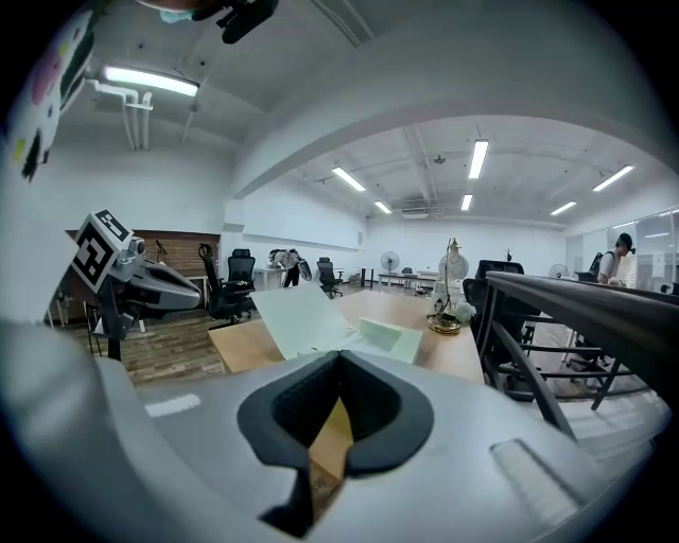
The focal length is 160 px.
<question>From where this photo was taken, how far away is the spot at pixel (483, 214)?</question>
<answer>~4180 millimeters</answer>
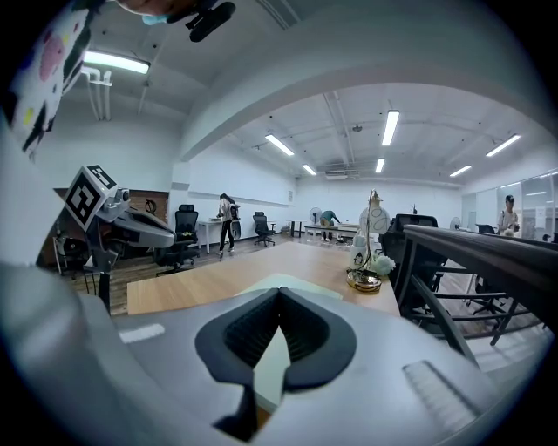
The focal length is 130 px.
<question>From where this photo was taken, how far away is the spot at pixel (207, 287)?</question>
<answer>~420 millimeters</answer>
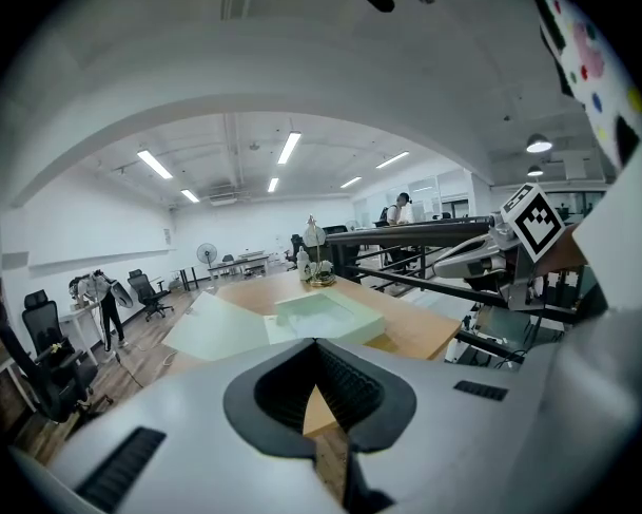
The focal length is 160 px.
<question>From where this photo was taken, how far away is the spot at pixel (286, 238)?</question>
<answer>~5882 millimeters</answer>
